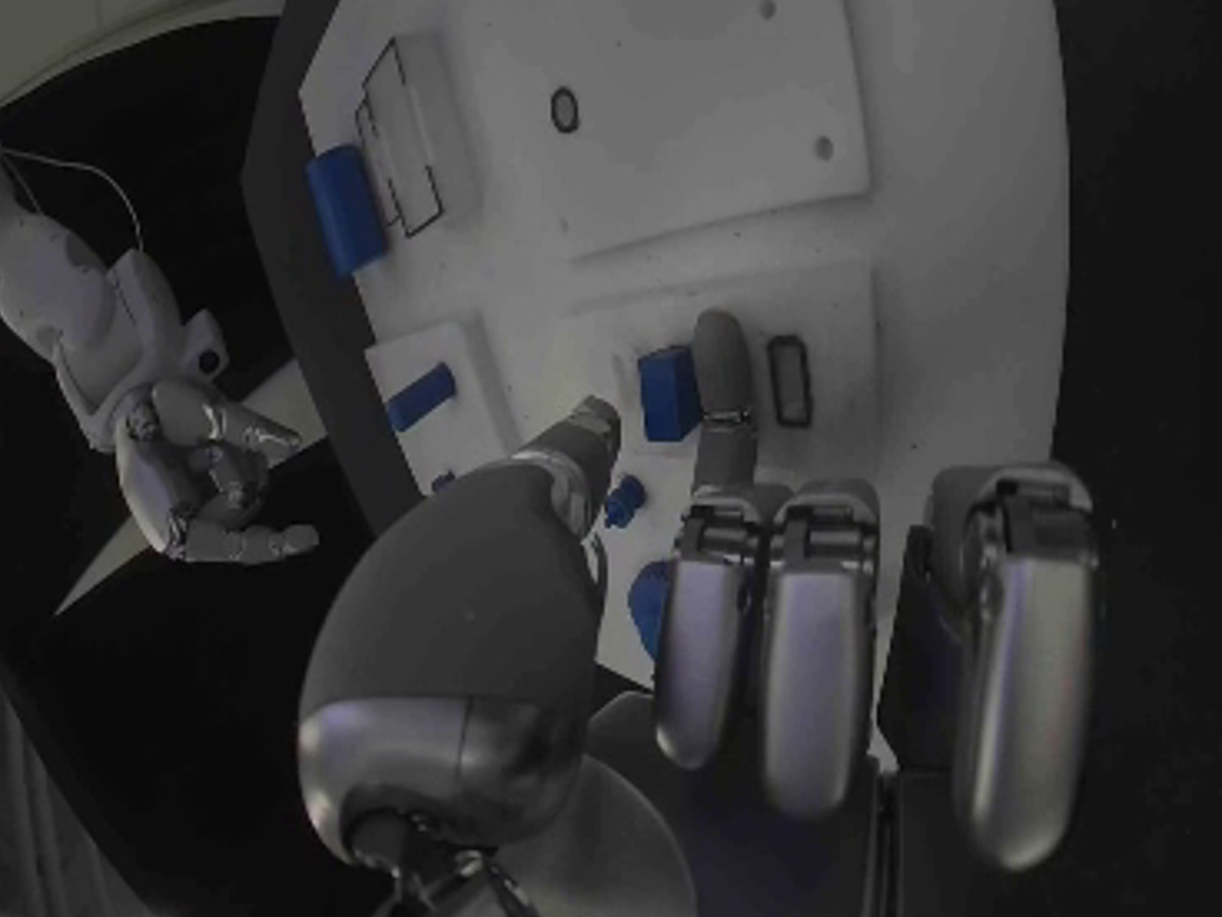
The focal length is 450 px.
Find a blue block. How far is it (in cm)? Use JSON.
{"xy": [353, 237], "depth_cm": 22.1}
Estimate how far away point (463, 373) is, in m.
0.228
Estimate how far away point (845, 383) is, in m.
0.121
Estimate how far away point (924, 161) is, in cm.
9.1
